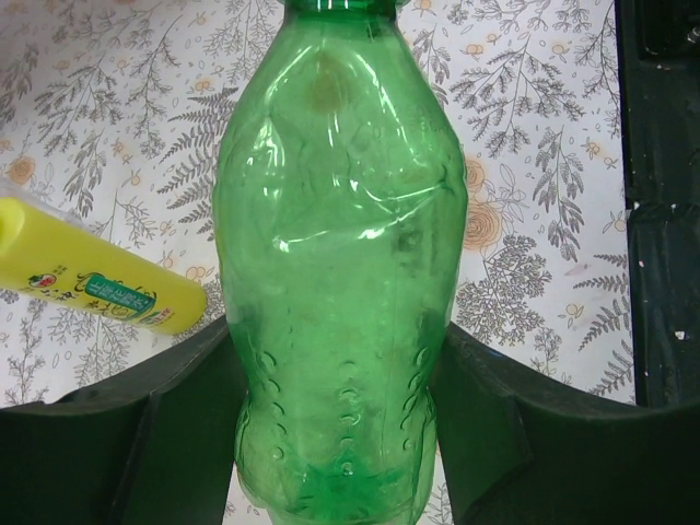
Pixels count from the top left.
**The spot at 73,252 and the green bottle seen at 339,273: distance, in millimeters? Return JSON.**
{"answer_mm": 176}

**Has the green bottle seen at 339,273 got more than 200 mm of space between it and the camera? Return JSON.**
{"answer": false}

**I need to know if the spot at 163,489 is closer than 200 mm to the camera. Return JSON.**
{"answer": true}

**Roughly how much farther back than the spot at 63,406 is the spot at 73,252, in millimeters? Return JSON.**
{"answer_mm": 143}

**Along the viewing direction, how far away is the spot at 397,442, in millimeters? Return JSON.**
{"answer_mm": 103}

**dist the spot at 163,489 to the spot at 397,442, in millimeters? Return JSON.**
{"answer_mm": 53}

